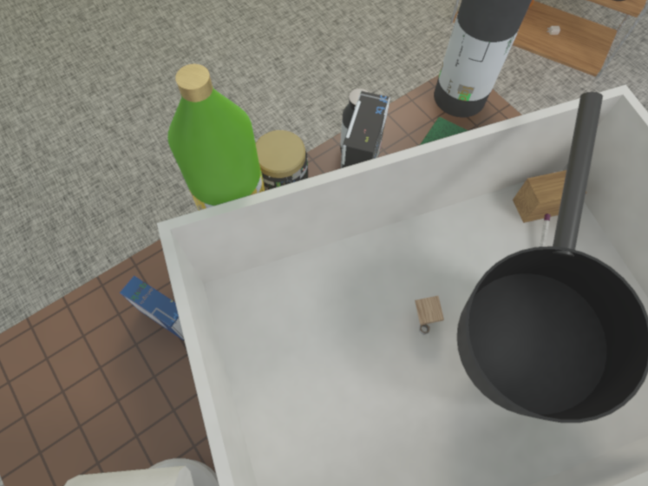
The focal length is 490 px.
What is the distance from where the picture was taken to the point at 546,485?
0.536m

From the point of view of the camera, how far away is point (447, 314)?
663 millimetres

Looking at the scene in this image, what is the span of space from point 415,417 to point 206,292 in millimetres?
322

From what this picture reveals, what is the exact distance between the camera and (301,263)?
27.30 inches

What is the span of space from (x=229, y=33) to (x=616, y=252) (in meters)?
1.871

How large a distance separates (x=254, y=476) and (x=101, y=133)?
5.472ft

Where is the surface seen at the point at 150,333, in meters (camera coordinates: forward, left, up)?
(0.650, 0.233, -0.122)

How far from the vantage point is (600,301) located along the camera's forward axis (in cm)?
53.3

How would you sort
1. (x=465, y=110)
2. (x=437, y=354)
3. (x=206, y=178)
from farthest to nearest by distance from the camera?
(x=465, y=110), (x=437, y=354), (x=206, y=178)

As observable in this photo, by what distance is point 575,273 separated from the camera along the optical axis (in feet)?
1.749

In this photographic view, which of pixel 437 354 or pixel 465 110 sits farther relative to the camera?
pixel 465 110

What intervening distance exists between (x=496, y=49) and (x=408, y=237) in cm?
28.9

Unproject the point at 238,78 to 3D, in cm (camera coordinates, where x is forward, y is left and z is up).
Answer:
(200.0, 35.2, 67.3)

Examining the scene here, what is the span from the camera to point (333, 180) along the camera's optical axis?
1.829ft

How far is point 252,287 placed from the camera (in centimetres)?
67.7

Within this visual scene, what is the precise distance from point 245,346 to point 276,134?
0.282 m

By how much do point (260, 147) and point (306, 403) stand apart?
329mm

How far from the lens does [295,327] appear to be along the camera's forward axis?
65.3 cm

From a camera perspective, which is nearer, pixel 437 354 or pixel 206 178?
pixel 206 178

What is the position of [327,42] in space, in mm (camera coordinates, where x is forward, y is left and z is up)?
(2092, -15, 858)

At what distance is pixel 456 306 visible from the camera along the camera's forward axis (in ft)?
2.191

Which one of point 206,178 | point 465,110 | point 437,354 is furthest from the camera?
point 465,110
